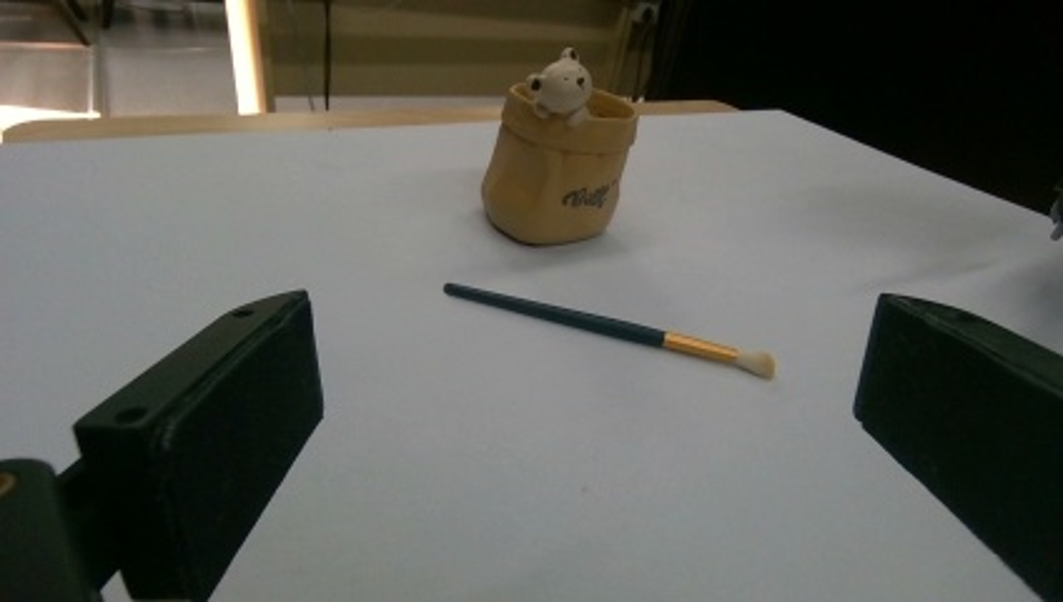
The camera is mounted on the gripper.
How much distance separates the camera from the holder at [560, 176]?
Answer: 29.6 cm
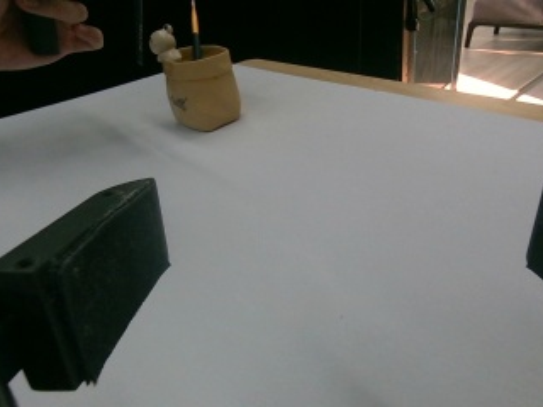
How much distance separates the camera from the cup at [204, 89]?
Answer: 38.4 cm
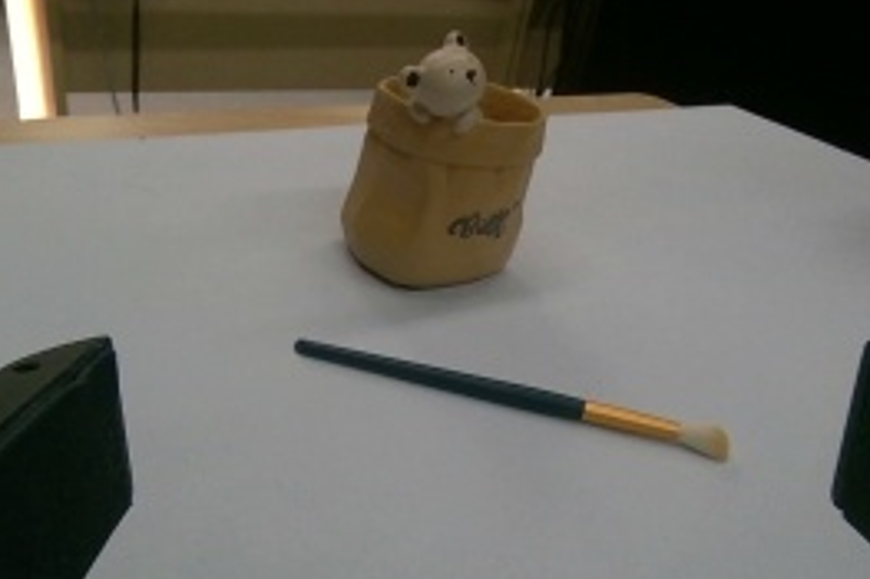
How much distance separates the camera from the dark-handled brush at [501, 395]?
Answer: 26.5 cm
